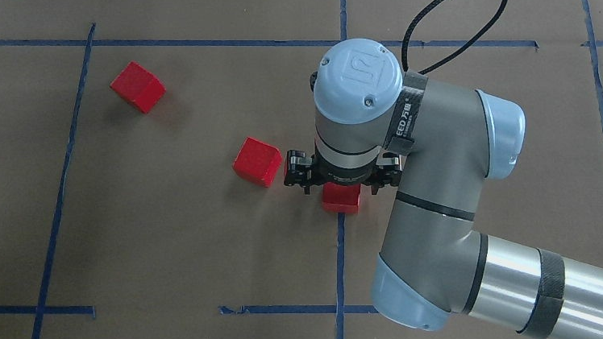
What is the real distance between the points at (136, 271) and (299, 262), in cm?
22.2
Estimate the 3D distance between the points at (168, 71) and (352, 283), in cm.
43.0
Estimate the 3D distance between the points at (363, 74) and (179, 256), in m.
0.450
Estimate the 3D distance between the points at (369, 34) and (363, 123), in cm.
41.7
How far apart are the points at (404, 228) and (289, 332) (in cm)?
33.2
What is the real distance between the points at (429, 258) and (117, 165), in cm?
53.1
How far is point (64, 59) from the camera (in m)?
0.888
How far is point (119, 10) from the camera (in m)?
0.914
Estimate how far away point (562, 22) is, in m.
0.918
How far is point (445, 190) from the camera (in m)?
0.497
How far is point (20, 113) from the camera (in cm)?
85.3
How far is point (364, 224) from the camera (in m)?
0.795
